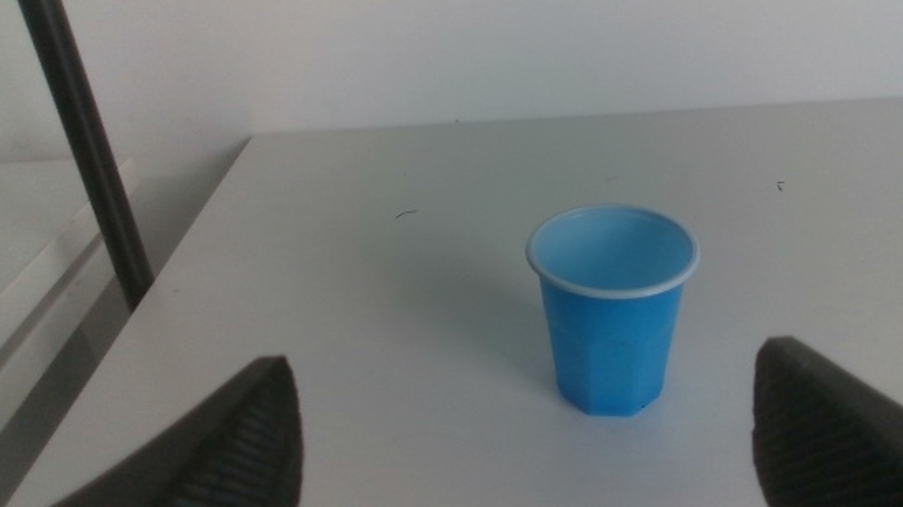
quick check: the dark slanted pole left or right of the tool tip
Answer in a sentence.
Pretty sure it's left.
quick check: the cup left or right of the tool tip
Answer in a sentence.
Pretty sure it's right.
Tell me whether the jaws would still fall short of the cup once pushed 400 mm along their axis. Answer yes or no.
no
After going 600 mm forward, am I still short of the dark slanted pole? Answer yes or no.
no
